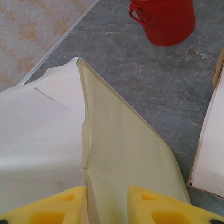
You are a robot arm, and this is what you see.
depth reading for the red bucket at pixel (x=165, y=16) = 0.331 metres
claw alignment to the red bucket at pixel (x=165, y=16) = right: 0.088 metres, up: 0.061 metres
